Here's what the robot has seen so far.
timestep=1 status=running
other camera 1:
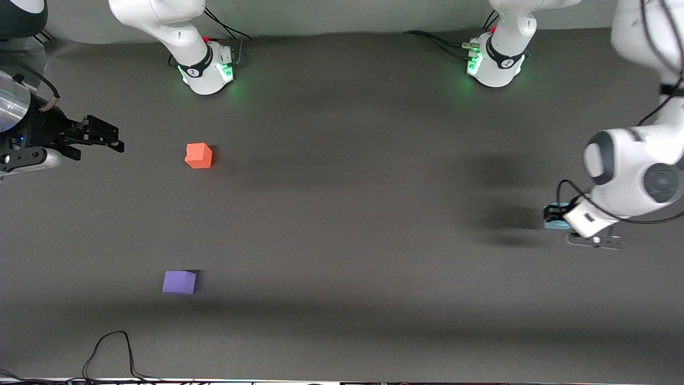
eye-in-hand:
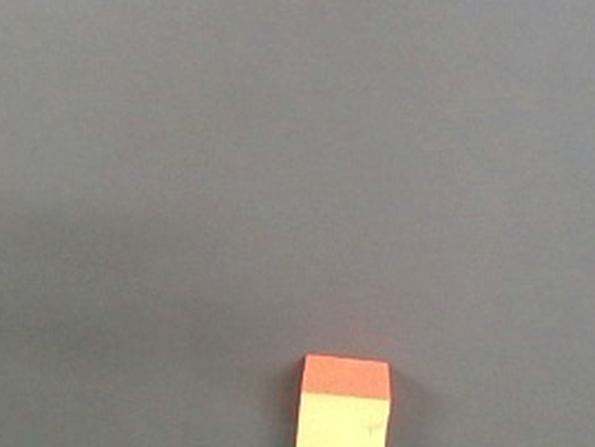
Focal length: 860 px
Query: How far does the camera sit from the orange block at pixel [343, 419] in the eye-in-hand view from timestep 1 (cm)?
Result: Approx. 58.4 centimetres.
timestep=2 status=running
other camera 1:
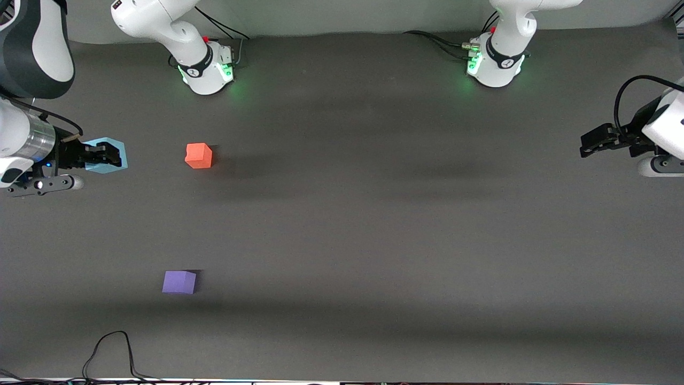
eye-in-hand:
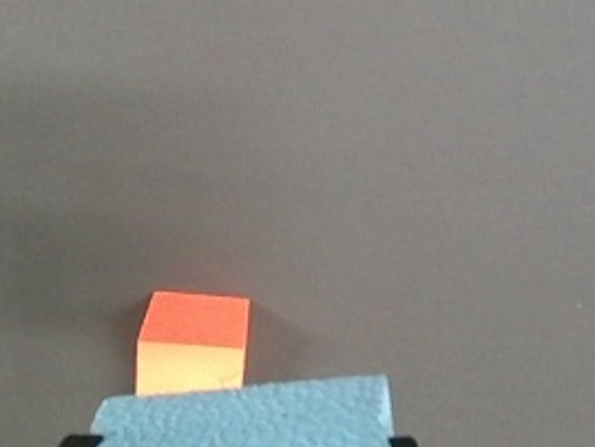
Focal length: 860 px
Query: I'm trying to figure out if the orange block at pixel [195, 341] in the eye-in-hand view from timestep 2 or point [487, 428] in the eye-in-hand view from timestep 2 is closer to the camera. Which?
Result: The orange block at pixel [195, 341] in the eye-in-hand view from timestep 2.
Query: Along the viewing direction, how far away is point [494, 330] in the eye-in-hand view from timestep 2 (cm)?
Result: Approx. 54.8 centimetres.
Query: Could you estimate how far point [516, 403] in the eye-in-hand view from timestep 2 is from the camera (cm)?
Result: Approx. 56.9 centimetres.
